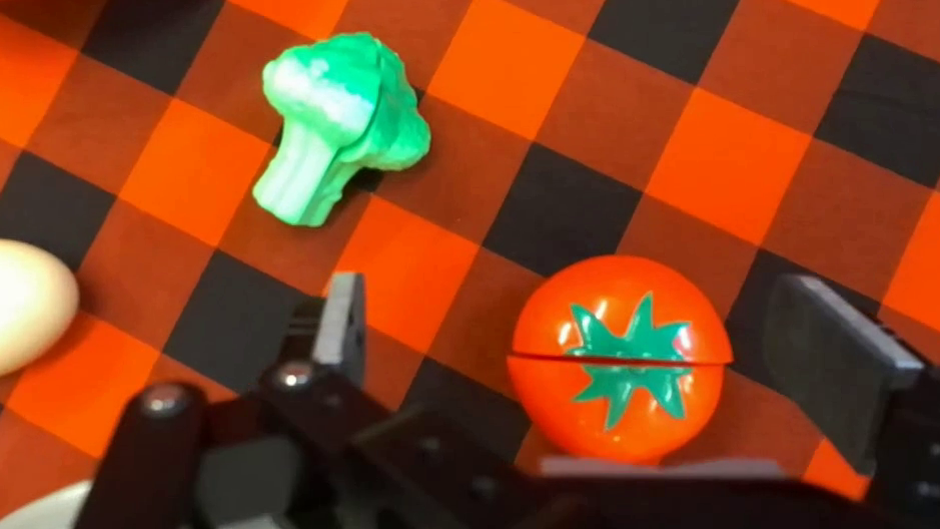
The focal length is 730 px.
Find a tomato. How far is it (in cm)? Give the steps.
Pixel: (622, 348)
Edges: (515, 327), (721, 390)
Size in the image = sqrt((721 - 515)**2 + (390 - 327)**2) = 215 px
Actual size ~ 5.9 cm
Distance from the camera = focal length * actual size / size in the image = 730 * 5.9 / 215 = 20.0 cm
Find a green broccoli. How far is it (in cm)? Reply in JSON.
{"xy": [337, 89], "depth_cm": 20.6}
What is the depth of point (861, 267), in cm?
23.9
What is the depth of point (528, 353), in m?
0.214
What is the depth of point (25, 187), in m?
0.267
